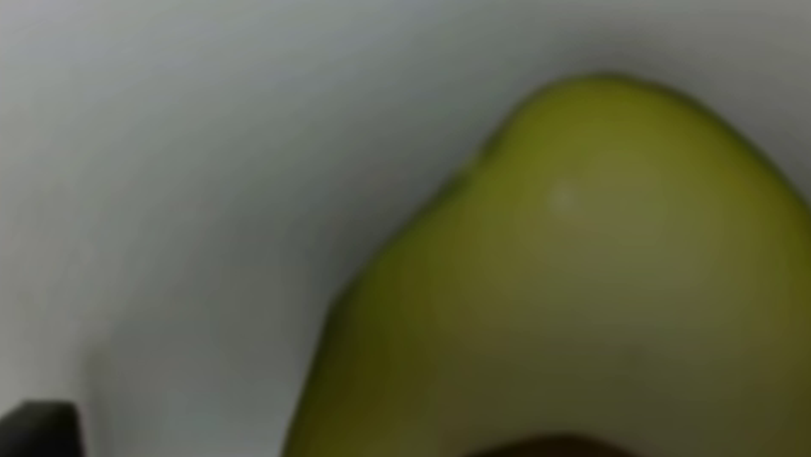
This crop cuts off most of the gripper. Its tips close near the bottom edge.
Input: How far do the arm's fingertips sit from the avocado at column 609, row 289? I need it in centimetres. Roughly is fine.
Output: 4 cm
